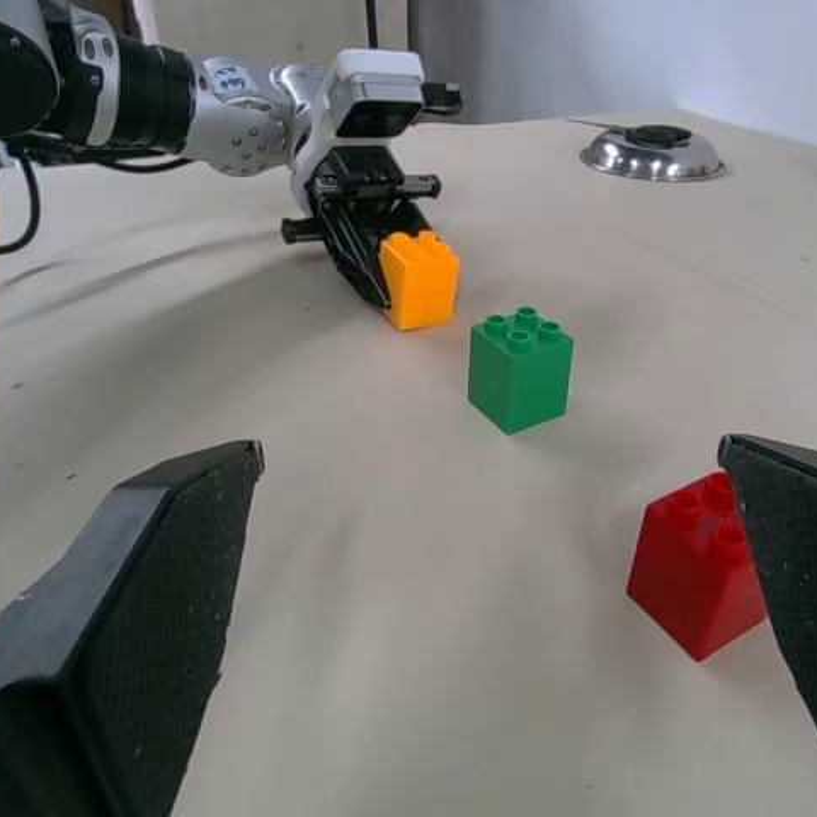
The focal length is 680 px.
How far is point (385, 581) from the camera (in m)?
0.238
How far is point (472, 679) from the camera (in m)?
0.205
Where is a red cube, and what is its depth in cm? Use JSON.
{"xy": [703, 571], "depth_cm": 19.0}
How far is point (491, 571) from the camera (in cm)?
24.1
